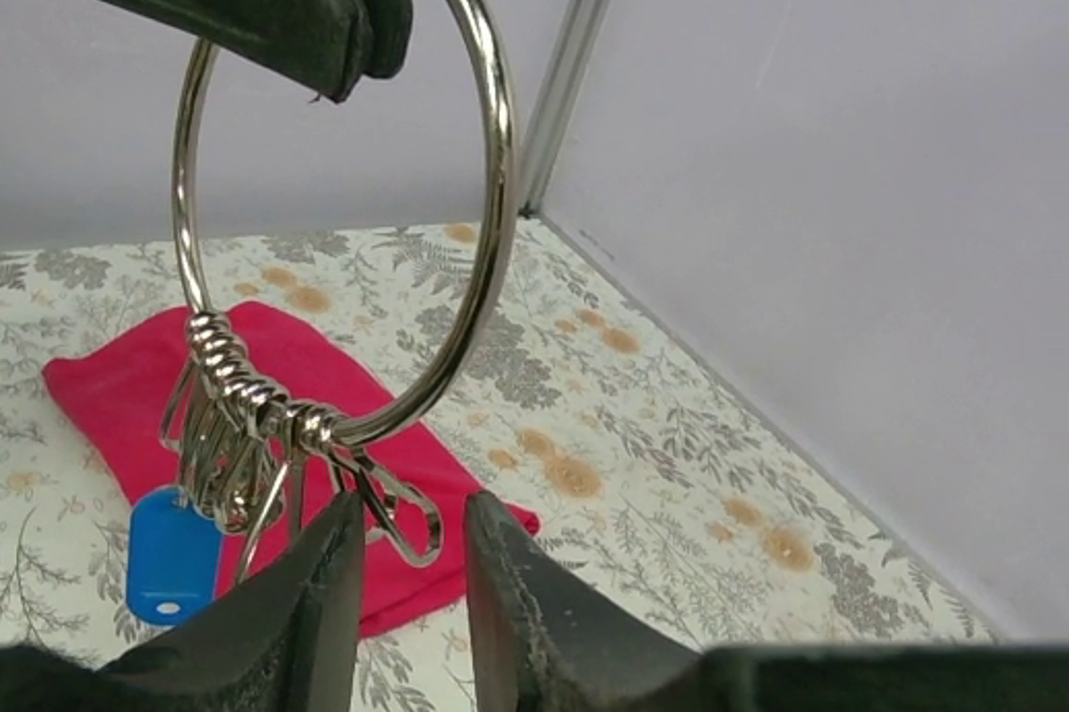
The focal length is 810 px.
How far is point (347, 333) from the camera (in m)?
0.69
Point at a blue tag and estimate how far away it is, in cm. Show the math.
Location: (172, 541)
Opposite edges: (128, 553), (217, 559)
Span in the image = sqrt((217 - 128)^2 + (559 - 553)^2) = 89 px
Actual span: about 2.1 cm
Depth = focal length * actual span / span in the image = 810 * 2.1 / 89 = 19.1 cm
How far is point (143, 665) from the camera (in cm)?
7.2
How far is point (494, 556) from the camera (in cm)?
10.9
